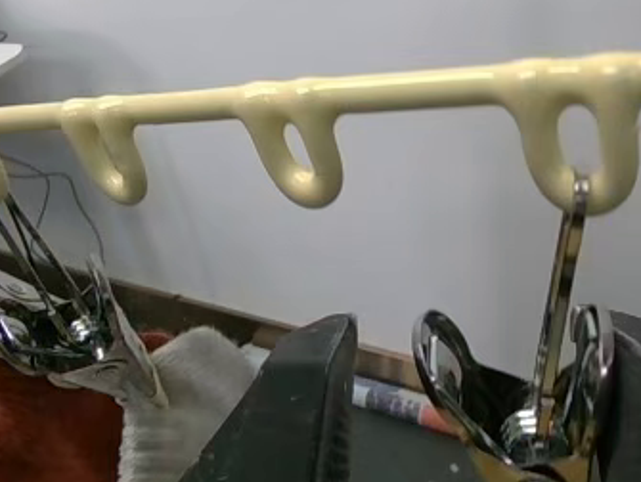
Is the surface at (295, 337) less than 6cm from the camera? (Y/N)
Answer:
N
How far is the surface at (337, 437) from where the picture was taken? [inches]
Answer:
around 3.1in
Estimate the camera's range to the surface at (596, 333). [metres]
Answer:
around 0.092m
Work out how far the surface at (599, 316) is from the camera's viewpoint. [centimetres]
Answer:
around 9.3cm
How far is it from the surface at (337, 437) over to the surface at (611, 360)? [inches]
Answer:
around 1.4in
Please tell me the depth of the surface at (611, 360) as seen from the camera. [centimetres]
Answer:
around 8.8cm
